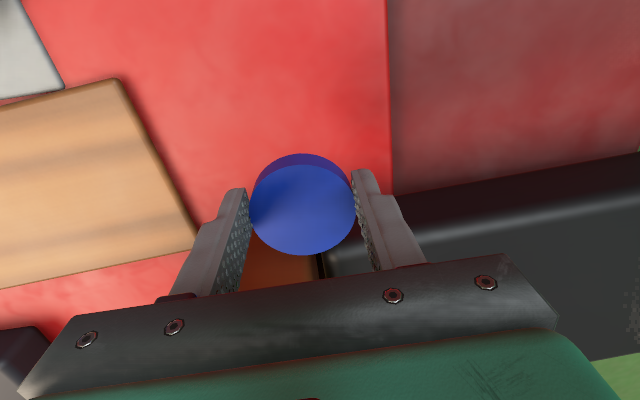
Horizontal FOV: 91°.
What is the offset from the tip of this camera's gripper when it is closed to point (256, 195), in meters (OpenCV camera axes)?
(-0.021, 0.000, -0.012)

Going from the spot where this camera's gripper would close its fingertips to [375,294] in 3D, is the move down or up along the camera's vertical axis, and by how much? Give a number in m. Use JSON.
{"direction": "down", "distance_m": 0.024}

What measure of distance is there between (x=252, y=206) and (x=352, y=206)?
5.0 cm

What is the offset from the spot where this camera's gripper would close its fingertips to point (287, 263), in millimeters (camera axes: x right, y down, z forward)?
(-13, 46, 53)

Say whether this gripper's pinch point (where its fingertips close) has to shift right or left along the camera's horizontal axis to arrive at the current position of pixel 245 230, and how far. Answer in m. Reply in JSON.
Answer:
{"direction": "left", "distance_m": 0.025}

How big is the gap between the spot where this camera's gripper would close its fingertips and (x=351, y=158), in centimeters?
8.5

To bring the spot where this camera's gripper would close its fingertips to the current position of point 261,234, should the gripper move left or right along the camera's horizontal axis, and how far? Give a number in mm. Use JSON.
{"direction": "left", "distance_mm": 21}

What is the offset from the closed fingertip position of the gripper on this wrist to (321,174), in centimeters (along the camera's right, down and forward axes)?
(1.1, -0.9, -1.6)

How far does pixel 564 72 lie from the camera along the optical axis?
0.737ft

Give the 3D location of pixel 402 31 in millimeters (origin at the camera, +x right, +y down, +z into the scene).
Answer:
(54, -111, 207)

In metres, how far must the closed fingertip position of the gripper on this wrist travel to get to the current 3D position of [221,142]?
0.095

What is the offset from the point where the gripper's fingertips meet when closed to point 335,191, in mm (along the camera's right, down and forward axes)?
(17, -2, -11)

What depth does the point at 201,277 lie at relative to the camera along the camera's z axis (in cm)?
10.4

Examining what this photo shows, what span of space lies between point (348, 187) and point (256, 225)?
5.1cm

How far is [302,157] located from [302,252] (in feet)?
0.173

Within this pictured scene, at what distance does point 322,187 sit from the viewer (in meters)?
0.152

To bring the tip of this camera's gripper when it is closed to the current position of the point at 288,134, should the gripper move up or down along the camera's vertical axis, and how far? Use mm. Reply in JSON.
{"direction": "up", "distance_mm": 45}

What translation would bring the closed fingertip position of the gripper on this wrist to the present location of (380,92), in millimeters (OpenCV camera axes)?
(51, -71, 50)

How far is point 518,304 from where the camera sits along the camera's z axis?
2.52 inches

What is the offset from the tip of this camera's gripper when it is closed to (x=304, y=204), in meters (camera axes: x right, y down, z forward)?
(0.002, 0.005, -0.008)
